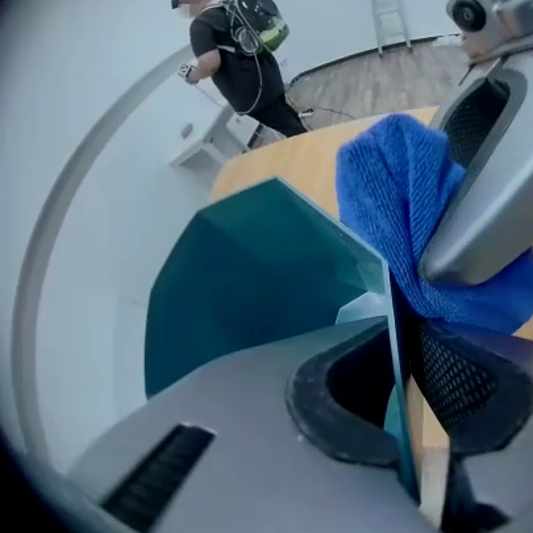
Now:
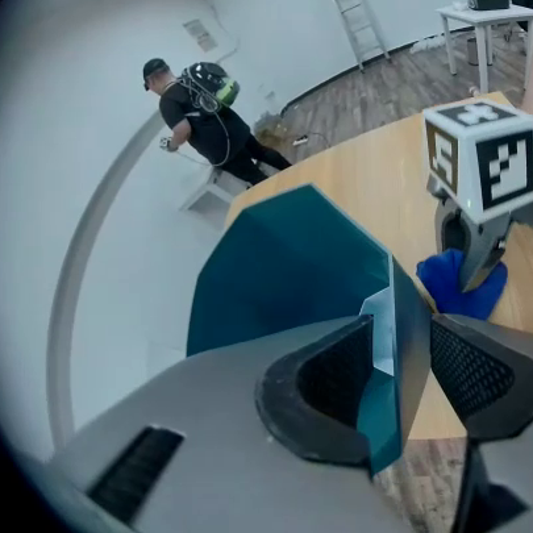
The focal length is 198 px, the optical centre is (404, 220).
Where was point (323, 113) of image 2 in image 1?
[333, 90]
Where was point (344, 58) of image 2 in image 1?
[364, 39]
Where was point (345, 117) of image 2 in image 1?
[355, 98]
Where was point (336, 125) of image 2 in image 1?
[344, 104]
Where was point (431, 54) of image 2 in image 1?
[452, 51]
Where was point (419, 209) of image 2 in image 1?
hidden
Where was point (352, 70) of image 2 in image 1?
[370, 52]
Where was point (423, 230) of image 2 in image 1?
hidden
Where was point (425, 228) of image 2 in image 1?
hidden
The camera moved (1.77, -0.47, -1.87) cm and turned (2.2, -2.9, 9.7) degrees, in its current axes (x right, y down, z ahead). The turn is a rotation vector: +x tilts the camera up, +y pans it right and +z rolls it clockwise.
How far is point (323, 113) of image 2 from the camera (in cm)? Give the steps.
Same point in image 1: (333, 90)
Lens distortion: too large to triangulate
Depth by eye: about 262.6 cm
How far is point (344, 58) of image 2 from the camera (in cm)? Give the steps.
Same point in image 1: (364, 39)
Lens distortion: too large to triangulate
Depth by eye: about 289.6 cm
